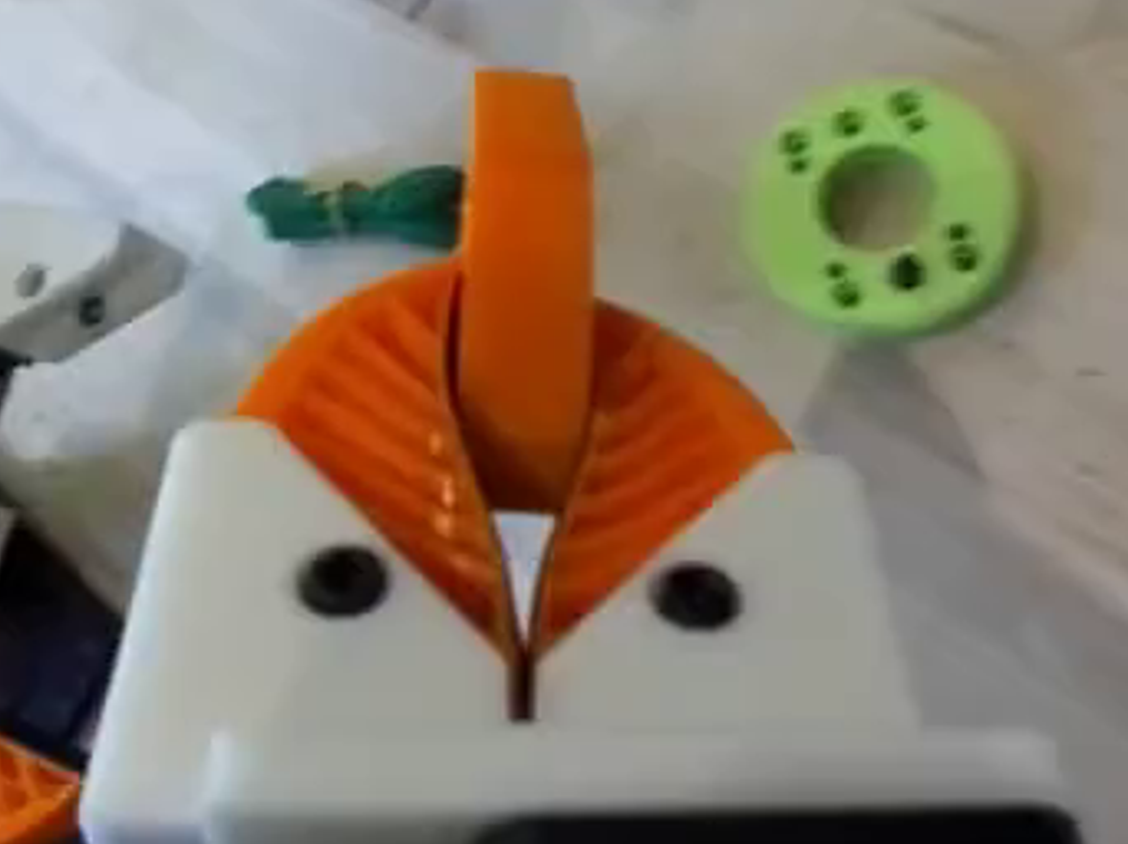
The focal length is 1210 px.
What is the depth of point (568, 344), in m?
0.153
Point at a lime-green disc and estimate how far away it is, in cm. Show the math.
Pixel: (875, 288)
Endpoints: (747, 207), (1020, 207)
Span in the image = 1020 - 747 = 273 px
Physical span ≈ 8.9 cm
Distance = focal length × physical span / span in the image = 1210 × 8.9 / 273 = 39.4 cm
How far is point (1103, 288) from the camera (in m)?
0.388
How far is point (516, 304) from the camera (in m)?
0.154
